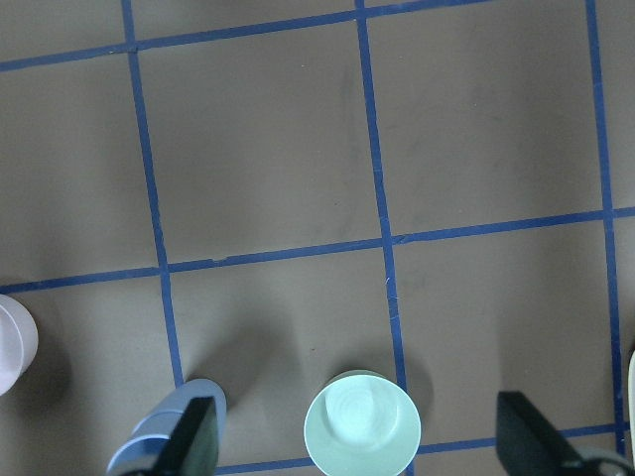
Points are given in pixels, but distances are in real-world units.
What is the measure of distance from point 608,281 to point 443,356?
195 millimetres

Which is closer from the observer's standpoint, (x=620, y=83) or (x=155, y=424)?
(x=155, y=424)

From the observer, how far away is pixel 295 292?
1.648 ft

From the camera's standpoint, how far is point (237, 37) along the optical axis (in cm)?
47.9

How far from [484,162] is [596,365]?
0.256m

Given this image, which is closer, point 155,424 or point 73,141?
point 155,424

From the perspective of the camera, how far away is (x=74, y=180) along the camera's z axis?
496 millimetres

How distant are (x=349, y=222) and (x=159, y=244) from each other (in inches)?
8.17

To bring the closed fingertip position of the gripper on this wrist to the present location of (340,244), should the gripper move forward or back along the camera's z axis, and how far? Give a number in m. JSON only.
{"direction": "forward", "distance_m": 0.337}

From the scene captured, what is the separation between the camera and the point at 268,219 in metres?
0.496

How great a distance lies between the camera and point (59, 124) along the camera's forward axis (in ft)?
1.610

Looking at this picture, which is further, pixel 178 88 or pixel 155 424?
pixel 178 88

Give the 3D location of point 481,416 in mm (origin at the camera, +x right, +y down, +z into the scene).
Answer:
(180, 197, 511)

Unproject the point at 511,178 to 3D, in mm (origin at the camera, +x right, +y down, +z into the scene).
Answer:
(202, -62, 487)

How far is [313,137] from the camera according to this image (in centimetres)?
48.7

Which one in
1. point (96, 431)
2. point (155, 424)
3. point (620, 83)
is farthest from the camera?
point (96, 431)

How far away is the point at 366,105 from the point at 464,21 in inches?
5.15

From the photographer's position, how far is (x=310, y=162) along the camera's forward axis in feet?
1.605

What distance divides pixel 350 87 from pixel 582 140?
0.249m

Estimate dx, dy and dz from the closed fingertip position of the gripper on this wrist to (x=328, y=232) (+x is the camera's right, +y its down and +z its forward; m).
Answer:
(-0.002, -0.064, 0.336)

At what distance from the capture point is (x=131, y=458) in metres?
0.392

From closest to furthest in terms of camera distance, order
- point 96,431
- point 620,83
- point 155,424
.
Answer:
1. point 155,424
2. point 620,83
3. point 96,431

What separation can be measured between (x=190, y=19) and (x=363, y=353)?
0.400 m

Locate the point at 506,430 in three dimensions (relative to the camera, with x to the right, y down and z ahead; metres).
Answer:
(0.056, 0.058, 0.138)

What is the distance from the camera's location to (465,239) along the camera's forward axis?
0.494 m

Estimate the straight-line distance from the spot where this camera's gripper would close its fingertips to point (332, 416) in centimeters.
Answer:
38.0

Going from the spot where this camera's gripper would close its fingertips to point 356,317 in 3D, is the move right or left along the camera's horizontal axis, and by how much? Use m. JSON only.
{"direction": "right", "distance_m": 0.029}
